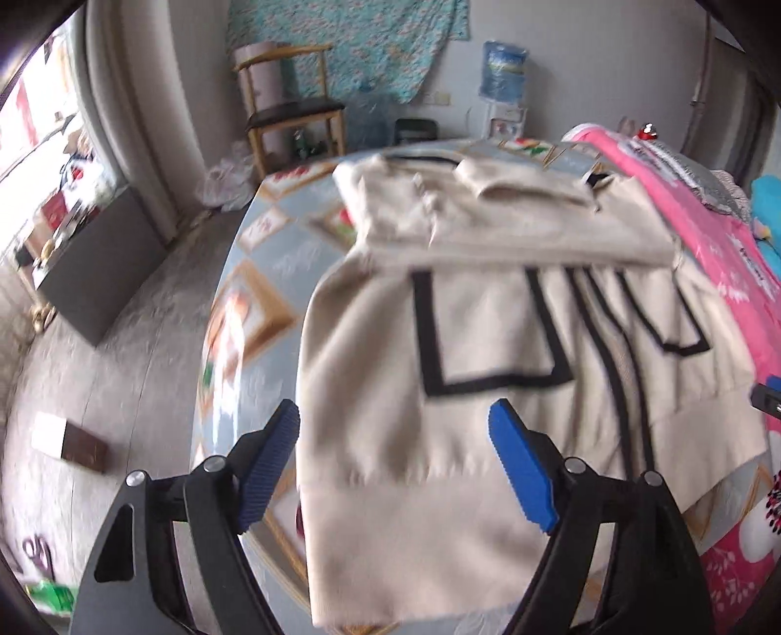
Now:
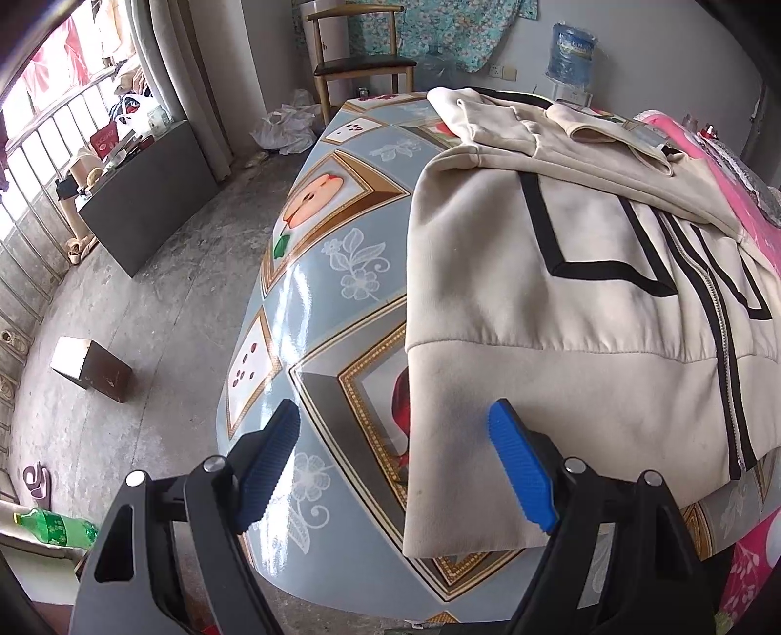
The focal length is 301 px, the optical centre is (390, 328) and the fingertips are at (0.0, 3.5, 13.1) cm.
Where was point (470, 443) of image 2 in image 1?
[346, 559]
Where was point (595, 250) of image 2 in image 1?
[480, 358]
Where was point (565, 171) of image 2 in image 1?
[463, 257]
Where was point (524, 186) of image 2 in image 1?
[416, 288]
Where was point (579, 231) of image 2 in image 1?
[467, 336]
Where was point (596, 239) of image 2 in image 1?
[484, 343]
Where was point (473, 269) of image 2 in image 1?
[348, 413]
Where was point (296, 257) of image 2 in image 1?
[218, 392]
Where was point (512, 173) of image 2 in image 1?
[403, 276]
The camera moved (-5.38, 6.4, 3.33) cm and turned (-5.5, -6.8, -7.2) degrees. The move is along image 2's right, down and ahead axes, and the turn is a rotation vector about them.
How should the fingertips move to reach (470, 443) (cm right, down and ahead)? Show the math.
Same point in image 1: (346, 559)
Lens distortion: too large to triangulate
Estimated depth ≈ 10.7 cm
Right of the camera ≈ 3.1 cm
Down from the camera ≈ 4.4 cm
From the fingertips = (right, down, depth) − fingertips = (3.1, 4.4, 10.7) − (0.0, 3.5, 13.1) = (3.1, 0.9, -2.4) cm
Between the fingers? maybe
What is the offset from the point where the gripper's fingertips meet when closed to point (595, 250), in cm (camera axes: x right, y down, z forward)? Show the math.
Same point in image 1: (480, 358)
Lens distortion: too large to triangulate
Estimated depth ≈ 16.3 cm
Right of the camera ≈ 13.8 cm
Down from the camera ≈ -5.3 cm
From the fingertips = (right, down, depth) − fingertips = (13.8, -5.3, 16.3) − (0.0, 3.5, 13.1) = (13.8, -8.8, 3.2) cm
Between the fingers? no
